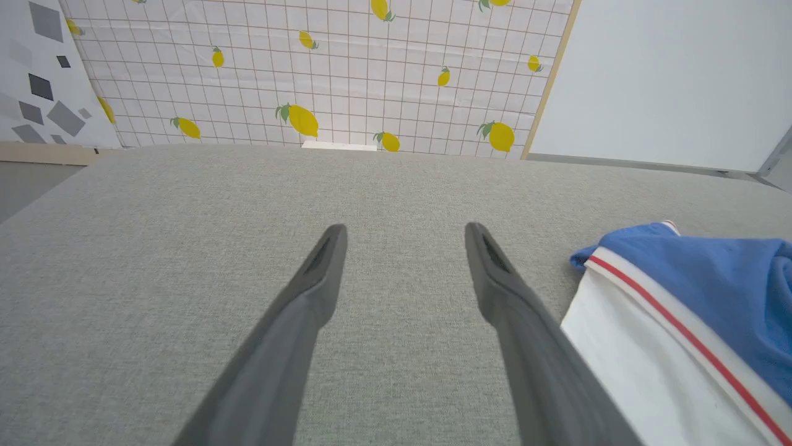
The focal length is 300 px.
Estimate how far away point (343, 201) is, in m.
0.29
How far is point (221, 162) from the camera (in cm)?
34.6
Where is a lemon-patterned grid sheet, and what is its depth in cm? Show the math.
Pixel: (309, 67)
Opposite edges: (89, 78), (549, 78)
Size in the image = 549 - 89 = 460 px
Actual size ≈ 125.6 cm
Distance = focal length × actual size / size in the image = 300 × 125.6 / 460 = 81.9 cm
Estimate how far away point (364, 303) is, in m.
0.20
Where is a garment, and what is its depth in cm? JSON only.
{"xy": [693, 290], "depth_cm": 18.1}
